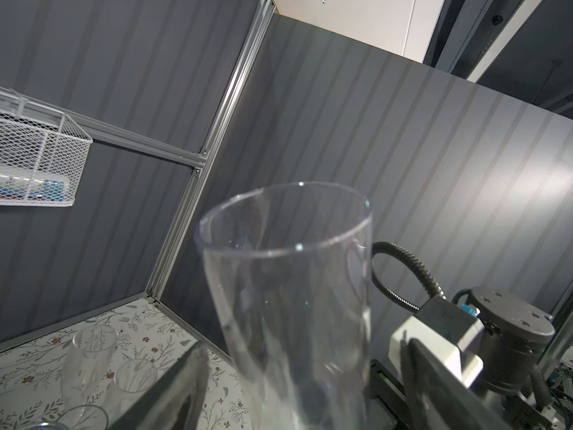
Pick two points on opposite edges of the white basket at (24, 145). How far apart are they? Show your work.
True size ~ 15.8 cm
Edges: (25, 205), (27, 98)
Size in pixels = sqrt((27 - 25)**2 + (205 - 98)**2) = 107 px
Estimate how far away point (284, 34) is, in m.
0.72
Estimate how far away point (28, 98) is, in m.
0.38
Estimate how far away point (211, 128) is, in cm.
75.7
